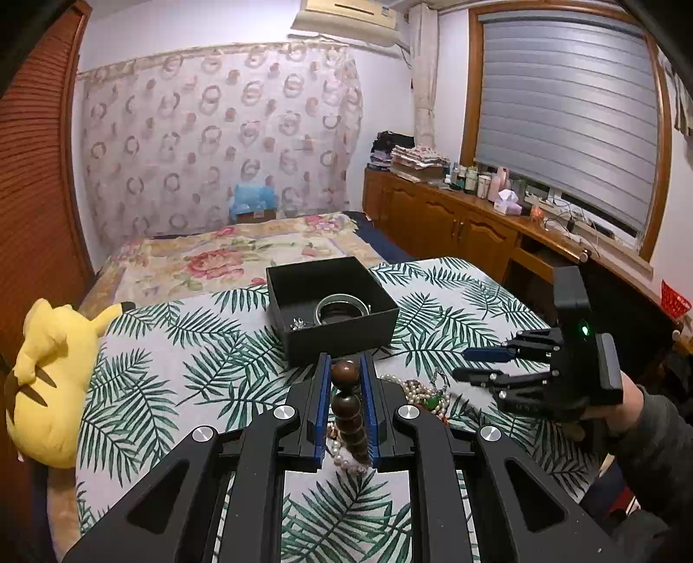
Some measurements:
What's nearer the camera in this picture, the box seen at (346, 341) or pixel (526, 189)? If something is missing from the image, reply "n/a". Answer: The box seen at (346, 341).
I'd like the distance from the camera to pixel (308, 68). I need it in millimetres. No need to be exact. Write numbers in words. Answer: One thousand four hundred ninety-nine millimetres.
